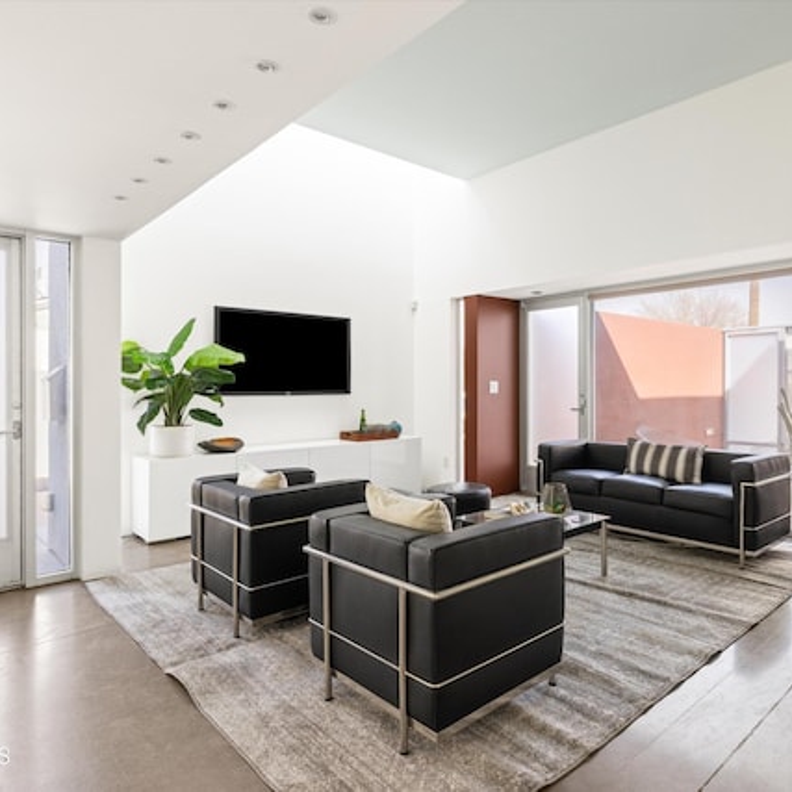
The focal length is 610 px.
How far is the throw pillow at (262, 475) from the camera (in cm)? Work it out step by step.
Edge pixels: (237, 474), (288, 484)
Real size ≈ 29.1 cm
Apparent size = √((288 - 237)² + (484 - 474)²) = 52 px
Depth = focal length × real size / apparent size = 610 × 29.1 / 52 = 341.4 cm
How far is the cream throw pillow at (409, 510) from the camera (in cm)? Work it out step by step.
Edge pixels: (365, 499), (452, 520)
Real size ≈ 34.9 cm
Apparent size = √((452 - 365)² + (520 - 499)²) = 89 px
Depth = focal length × real size / apparent size = 610 × 34.9 / 89 = 239.2 cm
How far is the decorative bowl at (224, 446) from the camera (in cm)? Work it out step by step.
Edge pixels: (197, 444), (244, 444)
Real size ≈ 40.5 cm
Apparent size = 244 - 197 = 47 px
Depth = focal length × real size / apparent size = 610 × 40.5 / 47 = 525.6 cm
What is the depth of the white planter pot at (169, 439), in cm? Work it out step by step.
Edge pixels: (148, 441), (193, 441)
Real size ≈ 37.5 cm
Apparent size = 193 - 148 = 45 px
Depth = focal length × real size / apparent size = 610 × 37.5 / 45 = 508.3 cm
